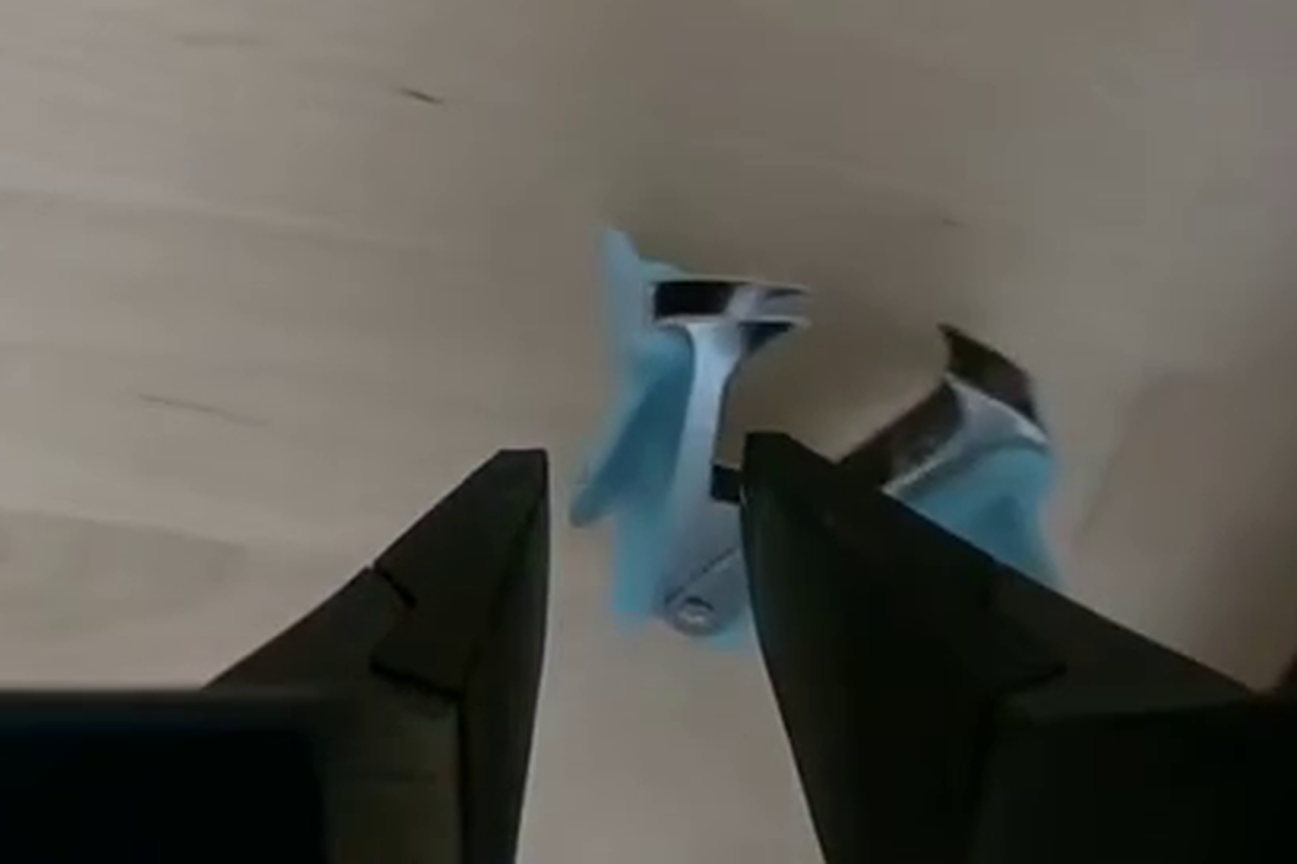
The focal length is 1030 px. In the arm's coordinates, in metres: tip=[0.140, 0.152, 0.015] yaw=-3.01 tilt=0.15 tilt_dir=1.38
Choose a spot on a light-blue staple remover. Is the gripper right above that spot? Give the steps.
Light-blue staple remover: at (672, 438)
Where the gripper would land: (638, 460)
Error right in the image ≈ 0.003 m
Error up in the image ≈ 0.005 m
Image right, in the arm's axes = (cos(yaw), sin(yaw)) = (cos(-3.01), sin(-3.01)) = (-0.991, -0.131)
Image up, in the arm's axes = (-sin(yaw), cos(yaw)) = (0.131, -0.991)
Move = error right * image right + error up * image up = 0.003 * (-0.991, -0.131) + 0.005 * (0.131, -0.991) = (-0.002, -0.005) m
Goal = tip + move = (0.140, 0.152) + (-0.002, -0.005) = (0.138, 0.147) m
Length of the move = sqrt((-0.002)^2 + (-0.005)^2) = 0.005 m
Lined up (within 0.02 m)? 0.005 < 0.02, so yes
